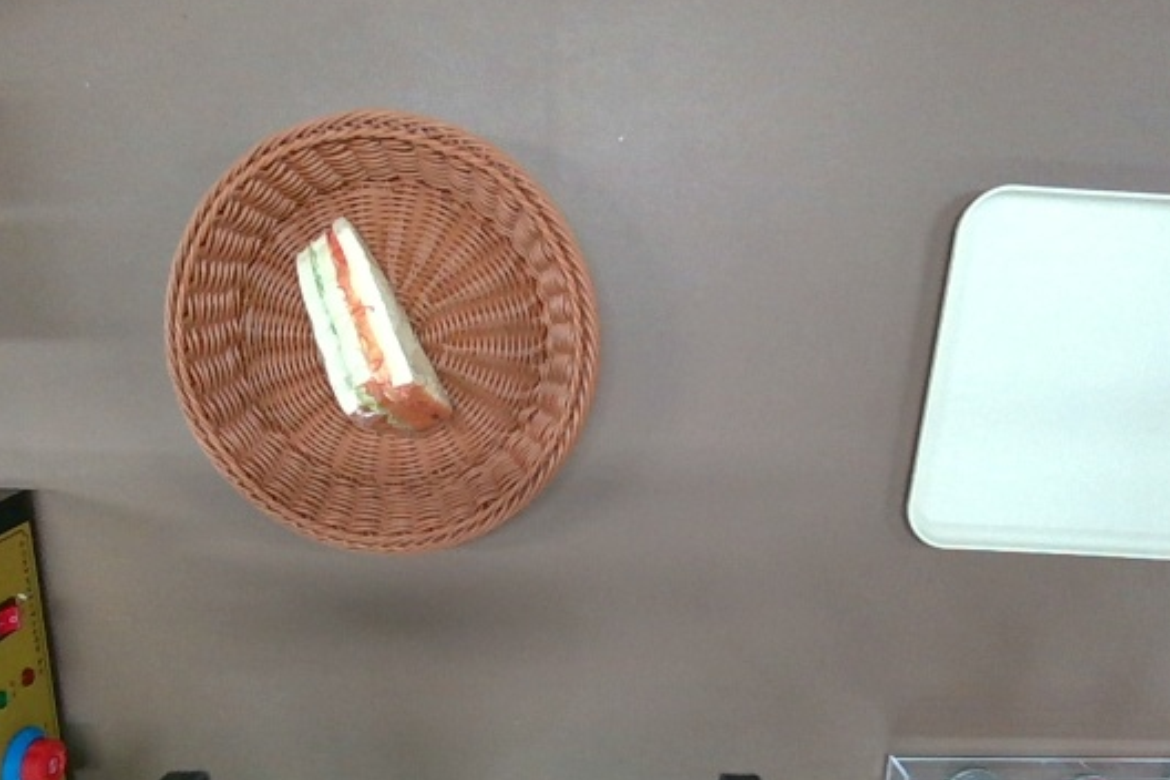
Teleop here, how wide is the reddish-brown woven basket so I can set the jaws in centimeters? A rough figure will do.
29
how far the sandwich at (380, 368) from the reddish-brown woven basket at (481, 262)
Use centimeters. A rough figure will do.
14
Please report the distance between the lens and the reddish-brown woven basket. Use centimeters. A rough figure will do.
60
